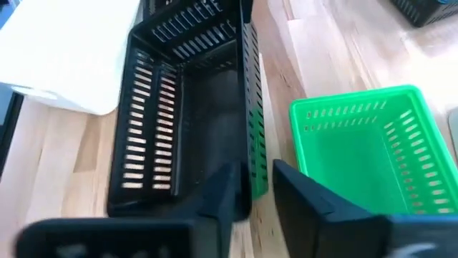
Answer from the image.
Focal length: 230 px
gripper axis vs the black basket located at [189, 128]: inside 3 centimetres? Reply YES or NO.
NO

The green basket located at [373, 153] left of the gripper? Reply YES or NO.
NO

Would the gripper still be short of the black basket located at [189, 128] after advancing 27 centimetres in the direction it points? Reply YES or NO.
NO

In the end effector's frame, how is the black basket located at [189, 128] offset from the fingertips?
5.2 centimetres left, then 2.2 centimetres down, then 11.6 centimetres forward

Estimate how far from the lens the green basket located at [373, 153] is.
24.7 centimetres

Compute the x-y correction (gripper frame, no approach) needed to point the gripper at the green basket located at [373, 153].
13.9 centimetres right, then 5.5 centimetres down

